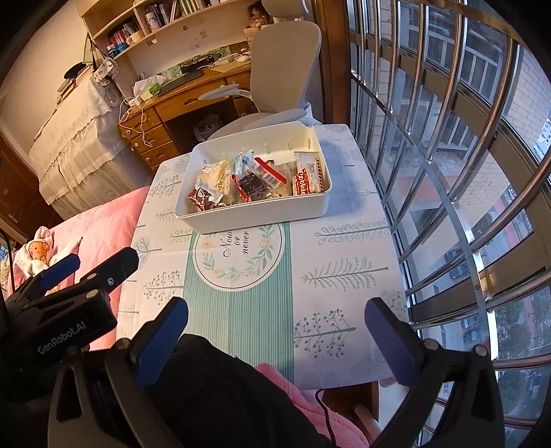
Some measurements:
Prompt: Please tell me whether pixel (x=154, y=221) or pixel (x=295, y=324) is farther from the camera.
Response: pixel (x=154, y=221)

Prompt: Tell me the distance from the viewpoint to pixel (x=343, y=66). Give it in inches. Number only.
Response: 25.2

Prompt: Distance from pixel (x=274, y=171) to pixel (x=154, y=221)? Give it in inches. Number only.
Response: 14.7

